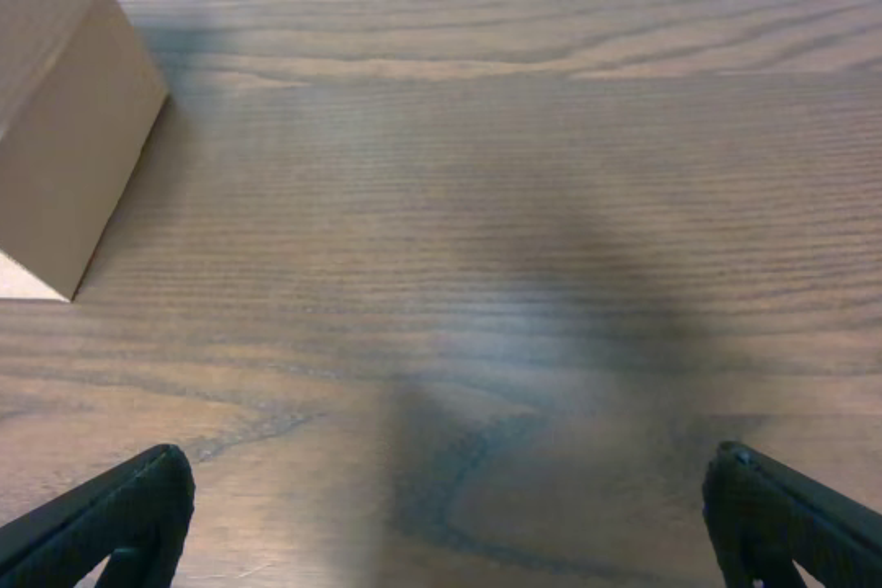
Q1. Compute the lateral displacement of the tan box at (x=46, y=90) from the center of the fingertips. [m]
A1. 0.156 m to the left.

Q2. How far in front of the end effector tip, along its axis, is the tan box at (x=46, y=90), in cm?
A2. The tan box at (x=46, y=90): 14.6 cm.

